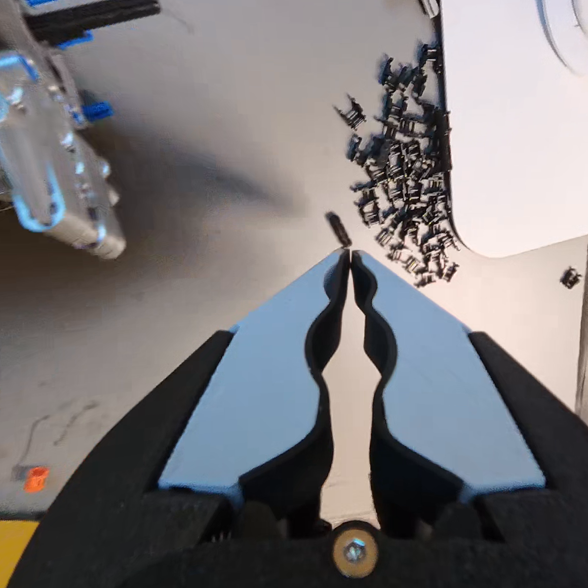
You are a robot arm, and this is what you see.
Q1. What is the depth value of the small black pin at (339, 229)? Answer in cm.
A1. 17.4 cm.

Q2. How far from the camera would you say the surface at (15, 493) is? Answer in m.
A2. 0.203 m.

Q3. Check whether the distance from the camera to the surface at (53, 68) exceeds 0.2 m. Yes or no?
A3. No.

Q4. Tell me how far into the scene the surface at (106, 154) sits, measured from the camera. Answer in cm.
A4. 15.6 cm.

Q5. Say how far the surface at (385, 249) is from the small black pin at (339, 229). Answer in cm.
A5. 2.5 cm.

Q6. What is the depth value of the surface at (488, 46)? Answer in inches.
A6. 6.0 in.

